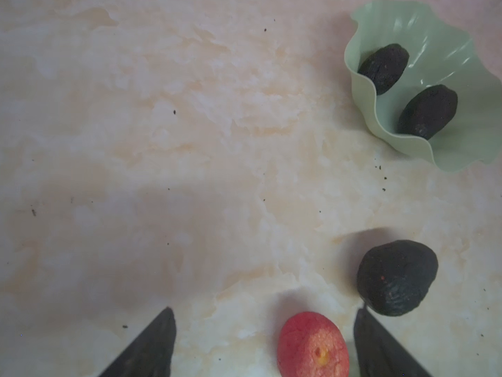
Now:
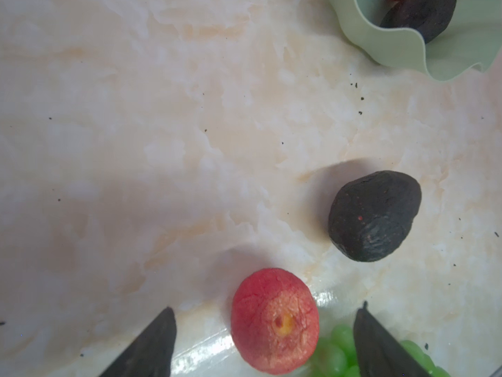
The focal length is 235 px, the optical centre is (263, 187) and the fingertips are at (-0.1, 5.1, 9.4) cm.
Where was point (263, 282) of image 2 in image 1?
[305, 320]
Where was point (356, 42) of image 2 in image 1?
[379, 135]
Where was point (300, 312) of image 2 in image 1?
[334, 348]
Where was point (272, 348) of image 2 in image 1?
[312, 373]
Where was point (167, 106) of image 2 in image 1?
[239, 182]
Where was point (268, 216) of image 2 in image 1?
[307, 269]
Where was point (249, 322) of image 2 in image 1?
[294, 350]
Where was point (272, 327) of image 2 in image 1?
[312, 356]
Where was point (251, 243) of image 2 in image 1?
[293, 290]
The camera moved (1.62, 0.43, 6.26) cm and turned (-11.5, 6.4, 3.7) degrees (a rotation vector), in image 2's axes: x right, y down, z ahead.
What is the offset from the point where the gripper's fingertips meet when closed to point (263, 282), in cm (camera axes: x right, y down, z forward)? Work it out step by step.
Same point in image 1: (305, 320)
Lens distortion: small, but non-square pixels can throw off triangulation
Estimated depth ≈ 14.2 cm
Right of the camera ≈ 0.0 cm
Down from the camera ≈ 5.3 cm
From the fingertips = (right, down, depth) − fingertips = (0.0, 5.3, 14.2) − (-0.1, 5.1, 9.4) = (0.1, 0.2, 4.8) cm
Would the fingertips close on that exact spot? no
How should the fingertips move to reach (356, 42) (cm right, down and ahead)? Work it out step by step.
Same point in image 1: (379, 135)
Lens distortion: small, but non-square pixels can throw off triangulation
Estimated depth ≈ 22.1 cm
Right of the camera ≈ 8.7 cm
Down from the camera ≈ -12.9 cm
From the fingertips = (right, down, depth) − fingertips = (8.7, -12.9, 22.1) − (-0.1, 5.1, 9.4) = (8.8, -18.0, 12.7) cm
Would the fingertips close on that exact spot? no
